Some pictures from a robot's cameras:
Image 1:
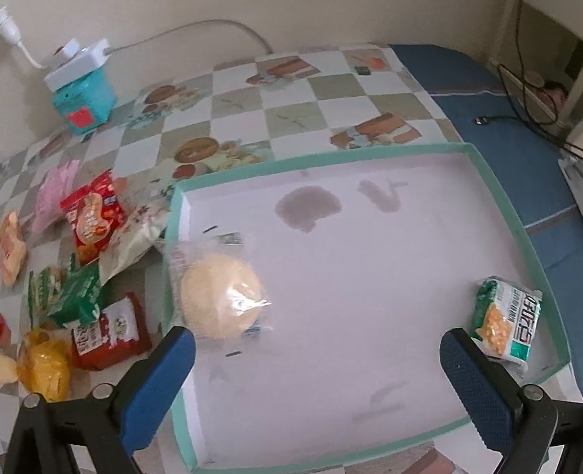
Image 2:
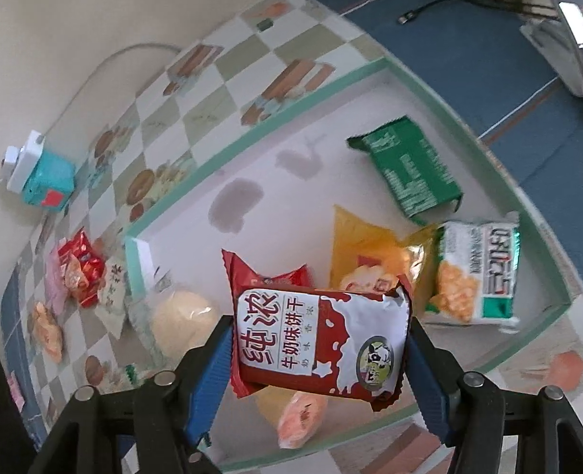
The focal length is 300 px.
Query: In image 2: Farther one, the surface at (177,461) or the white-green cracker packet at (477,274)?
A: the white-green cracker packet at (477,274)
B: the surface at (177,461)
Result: A: the white-green cracker packet at (477,274)
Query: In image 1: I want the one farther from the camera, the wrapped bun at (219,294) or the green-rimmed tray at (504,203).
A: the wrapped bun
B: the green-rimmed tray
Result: B: the green-rimmed tray
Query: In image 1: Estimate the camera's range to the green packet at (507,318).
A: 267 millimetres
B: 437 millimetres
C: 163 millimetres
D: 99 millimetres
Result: C: 163 millimetres
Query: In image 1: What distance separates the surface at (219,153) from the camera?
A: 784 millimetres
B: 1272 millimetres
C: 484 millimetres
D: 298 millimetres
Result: D: 298 millimetres
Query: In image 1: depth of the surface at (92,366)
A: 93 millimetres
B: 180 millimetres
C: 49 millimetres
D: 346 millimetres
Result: B: 180 millimetres
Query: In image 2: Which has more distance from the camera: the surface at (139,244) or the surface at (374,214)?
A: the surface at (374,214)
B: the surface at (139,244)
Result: B: the surface at (139,244)
